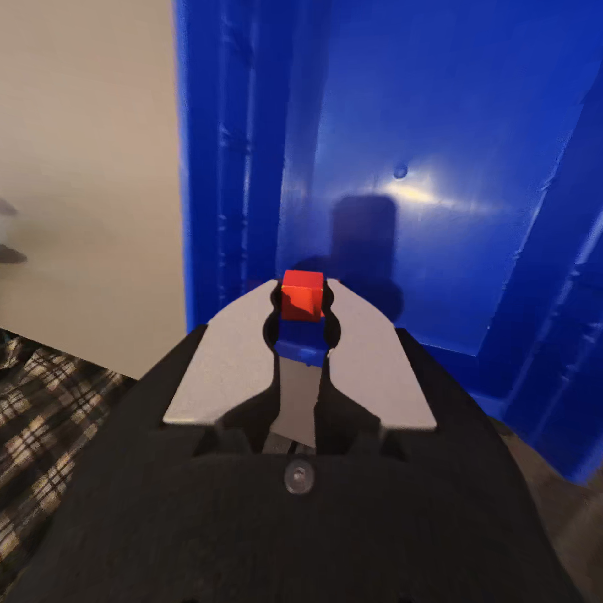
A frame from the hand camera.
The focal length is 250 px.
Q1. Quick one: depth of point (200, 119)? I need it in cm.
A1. About 12.7cm.

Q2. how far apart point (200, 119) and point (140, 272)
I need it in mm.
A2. About 223mm.

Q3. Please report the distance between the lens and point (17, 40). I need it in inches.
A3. About 9.8in.

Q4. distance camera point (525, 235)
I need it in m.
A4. About 0.174m.

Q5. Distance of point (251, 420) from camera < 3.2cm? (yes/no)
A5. No.

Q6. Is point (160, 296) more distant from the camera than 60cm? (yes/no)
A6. No.

